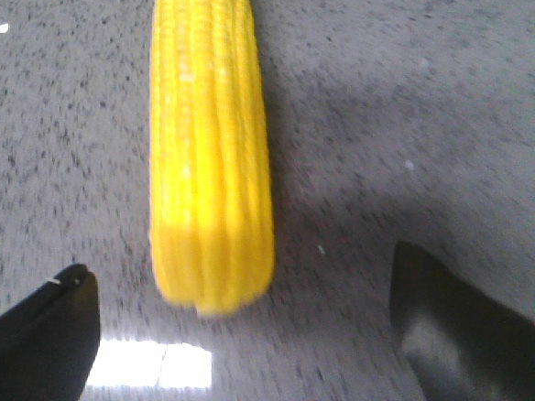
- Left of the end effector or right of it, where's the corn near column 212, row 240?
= left
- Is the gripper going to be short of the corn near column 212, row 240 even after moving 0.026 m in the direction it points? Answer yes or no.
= Yes.
